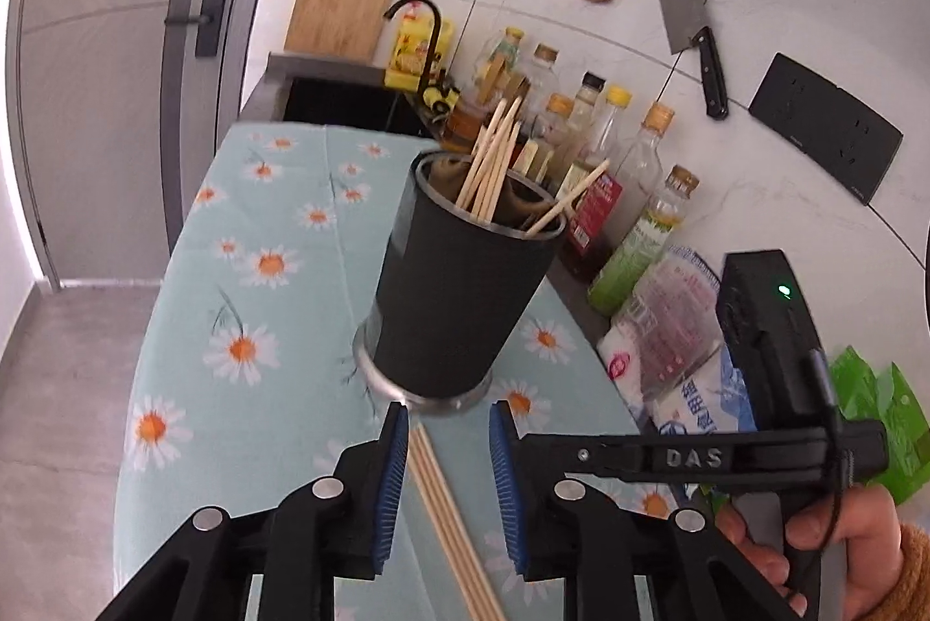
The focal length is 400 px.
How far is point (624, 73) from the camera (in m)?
0.48
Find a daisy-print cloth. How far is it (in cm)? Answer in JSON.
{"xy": [249, 400], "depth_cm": 25.9}
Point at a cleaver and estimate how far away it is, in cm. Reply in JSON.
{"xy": [692, 10], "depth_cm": 33.2}
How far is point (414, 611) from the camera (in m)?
0.19
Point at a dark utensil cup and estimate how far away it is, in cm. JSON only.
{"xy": [457, 282], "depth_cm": 22.8}
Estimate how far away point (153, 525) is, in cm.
17.0
